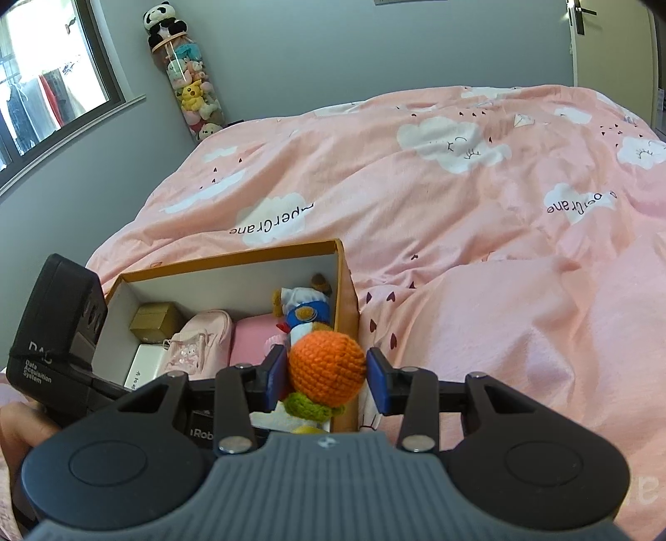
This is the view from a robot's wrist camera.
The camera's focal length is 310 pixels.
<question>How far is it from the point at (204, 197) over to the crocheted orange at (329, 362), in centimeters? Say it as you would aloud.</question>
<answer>fifty-two centimetres</answer>
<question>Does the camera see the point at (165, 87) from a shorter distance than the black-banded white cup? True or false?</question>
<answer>not visible</answer>
